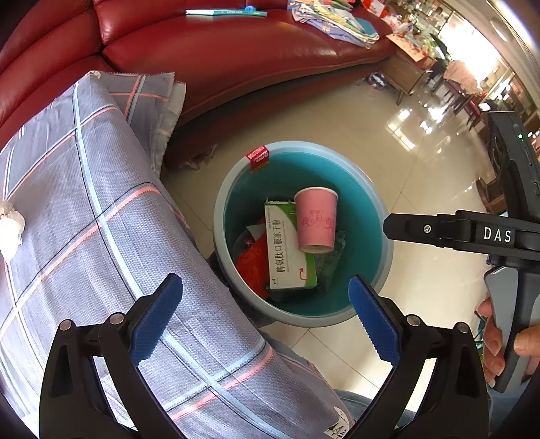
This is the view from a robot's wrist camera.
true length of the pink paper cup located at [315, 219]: 10 cm
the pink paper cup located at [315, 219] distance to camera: 29 cm
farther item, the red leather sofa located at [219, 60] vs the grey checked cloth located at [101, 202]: the red leather sofa
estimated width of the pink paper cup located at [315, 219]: 6 cm
